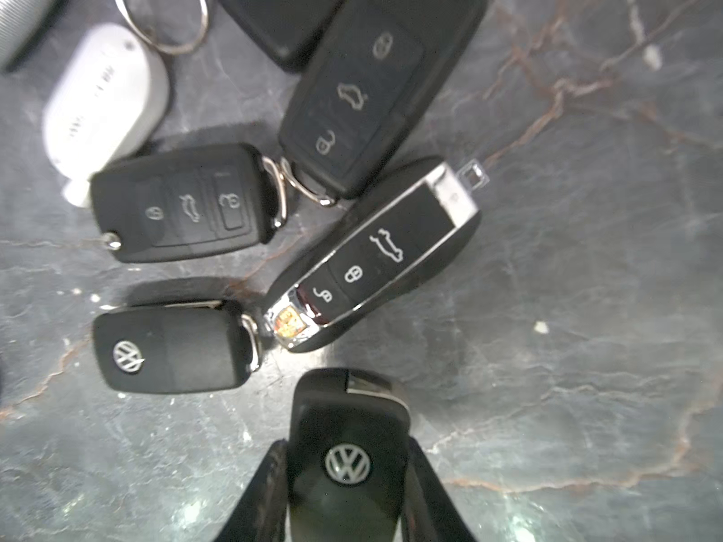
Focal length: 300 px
Less than 200 millimetres from the camera: is that where the point at (600, 41) is? Yes.
Less than 180 millimetres from the camera: is that where the point at (222, 98) is? Yes.
Less than 80 millimetres from the camera: is that where the point at (698, 400) is? No.
Less than 200 millimetres from the camera: is that where the point at (308, 322) is? Yes.
Less than 50 millimetres from the camera: is that where the point at (413, 376) is? No.
Less than 83 millimetres from the camera: is that where the point at (143, 357) is? No.
Find the depth of the point at (347, 310). Tell me briefly. The estimated depth of the point at (347, 310) from the camera is 96 millimetres.
how far is it the point at (308, 322) to the point at (413, 376)
Tell me briefly. The point at (308, 322) and the point at (413, 376) sit about 46 millimetres from each other.
